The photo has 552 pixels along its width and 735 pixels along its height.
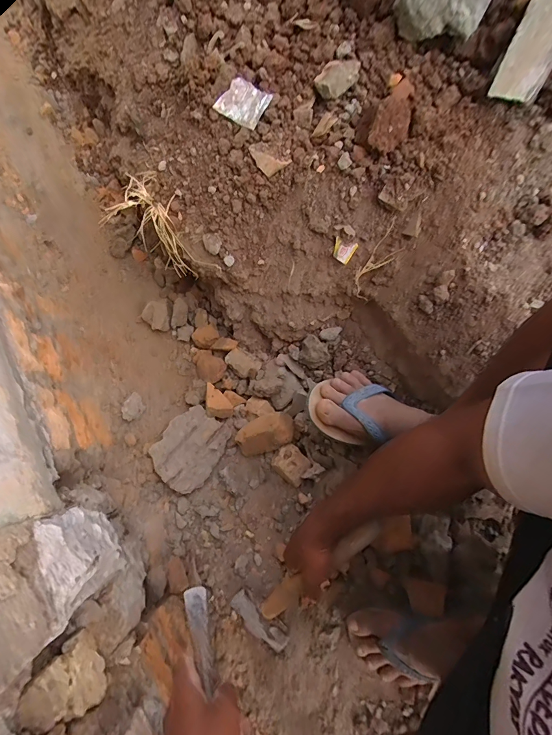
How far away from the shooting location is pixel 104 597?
48.0 cm

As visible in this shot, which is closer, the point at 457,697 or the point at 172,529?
the point at 457,697

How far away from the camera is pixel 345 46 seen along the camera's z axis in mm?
558

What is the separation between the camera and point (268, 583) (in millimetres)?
677

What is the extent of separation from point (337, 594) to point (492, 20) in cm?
90.7

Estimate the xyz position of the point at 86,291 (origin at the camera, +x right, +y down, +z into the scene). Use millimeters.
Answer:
(-428, -170, 792)

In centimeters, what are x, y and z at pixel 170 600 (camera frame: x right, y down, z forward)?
(-18.4, 39.9, 62.9)

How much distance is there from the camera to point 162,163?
619 mm

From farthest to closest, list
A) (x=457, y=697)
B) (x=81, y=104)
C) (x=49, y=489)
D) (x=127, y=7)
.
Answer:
(x=81, y=104) > (x=127, y=7) > (x=49, y=489) > (x=457, y=697)

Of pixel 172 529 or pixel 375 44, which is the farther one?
pixel 172 529

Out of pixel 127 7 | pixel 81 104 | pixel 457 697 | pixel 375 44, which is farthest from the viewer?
pixel 81 104

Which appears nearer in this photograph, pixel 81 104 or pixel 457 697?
pixel 457 697

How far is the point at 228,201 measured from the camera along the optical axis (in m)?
0.58

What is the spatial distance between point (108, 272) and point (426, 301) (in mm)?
663

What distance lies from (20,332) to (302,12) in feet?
2.27

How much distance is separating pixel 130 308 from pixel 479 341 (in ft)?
2.19

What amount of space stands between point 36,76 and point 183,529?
1.22m

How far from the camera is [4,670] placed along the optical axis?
233 mm

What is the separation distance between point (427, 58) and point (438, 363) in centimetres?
44.2

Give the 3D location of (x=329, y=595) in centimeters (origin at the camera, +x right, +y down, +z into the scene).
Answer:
(9.1, 40.5, 67.8)

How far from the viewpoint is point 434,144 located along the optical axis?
1.683 ft

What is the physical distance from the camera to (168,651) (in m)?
0.56

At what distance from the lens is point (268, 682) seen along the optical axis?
0.65 metres
